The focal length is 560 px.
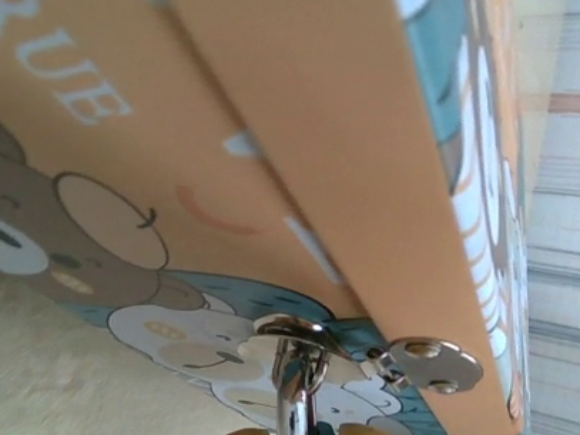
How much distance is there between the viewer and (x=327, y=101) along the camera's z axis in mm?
41

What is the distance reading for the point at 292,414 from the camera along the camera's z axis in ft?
0.239

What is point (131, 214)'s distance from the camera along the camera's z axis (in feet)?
0.206

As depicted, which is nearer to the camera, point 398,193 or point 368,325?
point 398,193

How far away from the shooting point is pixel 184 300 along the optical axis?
3.25 inches

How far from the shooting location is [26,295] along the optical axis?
0.401 feet

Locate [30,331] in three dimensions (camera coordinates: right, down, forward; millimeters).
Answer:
(-59, 26, 124)

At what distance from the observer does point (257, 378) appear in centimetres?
11.4

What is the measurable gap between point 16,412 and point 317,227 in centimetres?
10.4

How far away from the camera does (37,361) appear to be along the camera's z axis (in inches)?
4.98

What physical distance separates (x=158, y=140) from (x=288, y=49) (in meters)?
0.018

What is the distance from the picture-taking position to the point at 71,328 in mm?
134

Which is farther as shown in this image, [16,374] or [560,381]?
[560,381]

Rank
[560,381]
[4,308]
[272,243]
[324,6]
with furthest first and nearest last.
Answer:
[560,381]
[4,308]
[272,243]
[324,6]

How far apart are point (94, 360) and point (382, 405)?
76 mm

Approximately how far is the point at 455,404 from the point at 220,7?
0.262ft

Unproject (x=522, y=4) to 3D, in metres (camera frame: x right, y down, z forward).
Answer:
(0.197, -0.180, 0.478)

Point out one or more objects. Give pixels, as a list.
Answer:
- small metal ring (292,330)
